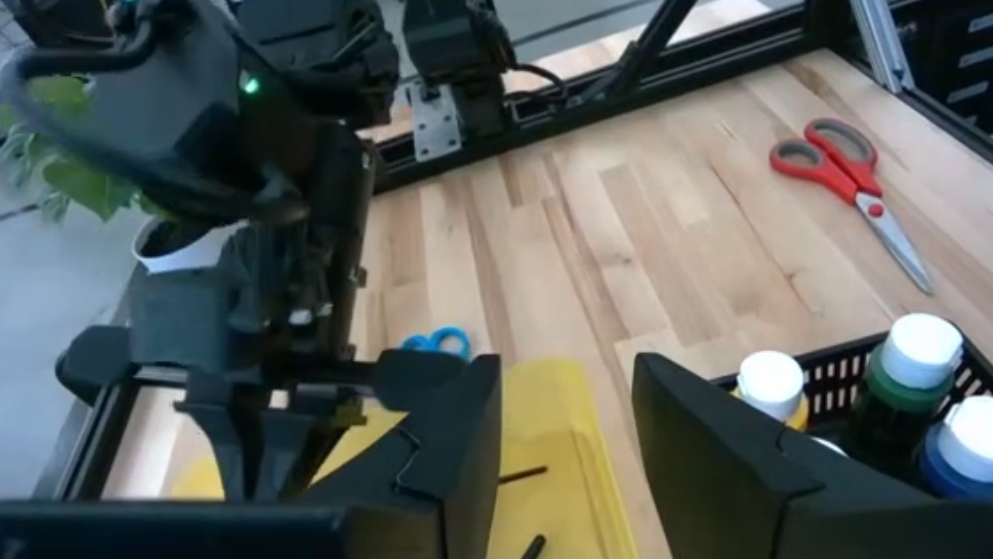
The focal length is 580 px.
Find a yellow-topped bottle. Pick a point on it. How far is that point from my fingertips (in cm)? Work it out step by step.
Where the fingertips would meet: at (571, 375), depth: about 11.0 cm
Yellow-topped bottle: at (771, 376), depth: about 25.4 cm
Ahead = object depth - fingertip depth = 25.4 - 11.0 = 14.4 cm
Right of the fingertips: about 10.2 cm
Down from the fingertips: about 2.6 cm
Total distance = sqrt(ahead^2 + right^2 + down^2) = sqrt(14.4^2 + 10.2^2 + 2.6^2) = 17.8 cm
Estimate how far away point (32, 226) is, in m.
2.82
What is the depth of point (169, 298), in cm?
21.0
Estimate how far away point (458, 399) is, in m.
0.08
